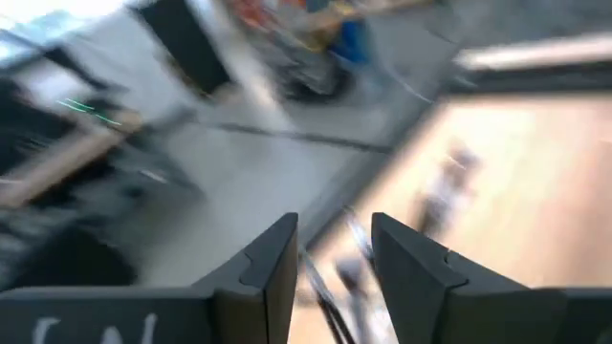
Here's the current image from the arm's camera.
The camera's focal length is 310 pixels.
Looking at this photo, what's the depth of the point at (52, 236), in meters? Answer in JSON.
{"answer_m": 1.870}
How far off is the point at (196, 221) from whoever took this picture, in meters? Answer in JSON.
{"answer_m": 2.468}
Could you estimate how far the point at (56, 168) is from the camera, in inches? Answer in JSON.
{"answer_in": 84.8}
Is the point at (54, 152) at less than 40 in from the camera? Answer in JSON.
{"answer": false}
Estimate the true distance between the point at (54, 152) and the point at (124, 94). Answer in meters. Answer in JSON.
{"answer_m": 1.630}
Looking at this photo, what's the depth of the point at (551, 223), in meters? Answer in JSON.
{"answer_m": 0.316}
